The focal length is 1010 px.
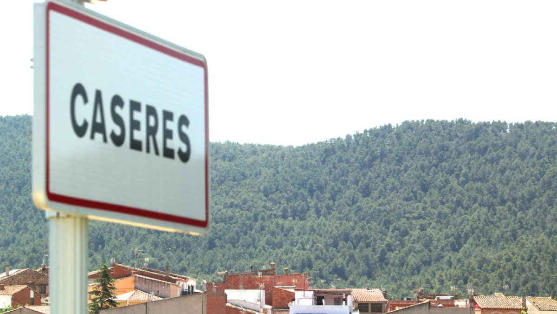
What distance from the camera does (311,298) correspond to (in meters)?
69.6

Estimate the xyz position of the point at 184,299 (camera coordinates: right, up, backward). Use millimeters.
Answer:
(-4675, -7100, -50719)

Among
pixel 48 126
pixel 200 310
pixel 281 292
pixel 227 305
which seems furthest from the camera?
pixel 281 292

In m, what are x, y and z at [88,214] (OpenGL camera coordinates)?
(-0.54, -0.16, -2.88)

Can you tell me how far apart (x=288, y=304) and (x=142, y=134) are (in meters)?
69.5

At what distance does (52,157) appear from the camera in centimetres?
272

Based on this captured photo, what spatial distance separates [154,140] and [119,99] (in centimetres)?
19

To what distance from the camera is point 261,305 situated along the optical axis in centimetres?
7450

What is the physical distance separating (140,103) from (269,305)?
76.9m

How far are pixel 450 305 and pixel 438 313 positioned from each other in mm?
20328

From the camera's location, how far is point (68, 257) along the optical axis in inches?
116

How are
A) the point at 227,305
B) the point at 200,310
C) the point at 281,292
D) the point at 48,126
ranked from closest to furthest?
the point at 48,126 < the point at 200,310 < the point at 227,305 < the point at 281,292

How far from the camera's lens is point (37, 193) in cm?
269

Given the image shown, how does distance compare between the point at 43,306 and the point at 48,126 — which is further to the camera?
the point at 43,306

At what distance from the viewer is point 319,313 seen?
6494cm

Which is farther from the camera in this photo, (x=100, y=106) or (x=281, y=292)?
(x=281, y=292)

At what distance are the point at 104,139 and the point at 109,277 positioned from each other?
60538mm

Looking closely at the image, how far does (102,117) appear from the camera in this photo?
2.89 meters

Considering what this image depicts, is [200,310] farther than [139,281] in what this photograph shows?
No

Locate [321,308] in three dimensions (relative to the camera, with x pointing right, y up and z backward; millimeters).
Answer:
(2756, -9682, -65125)

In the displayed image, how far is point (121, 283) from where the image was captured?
236ft

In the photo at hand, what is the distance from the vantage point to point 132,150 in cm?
299

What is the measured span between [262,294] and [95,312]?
26.4 meters
